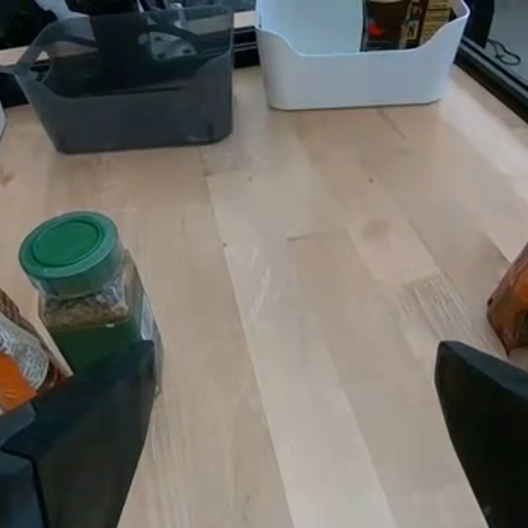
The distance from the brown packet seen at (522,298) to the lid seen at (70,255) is 23.0 cm.
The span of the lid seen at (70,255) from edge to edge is 4.2 cm.
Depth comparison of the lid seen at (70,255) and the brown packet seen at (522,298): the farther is the brown packet.
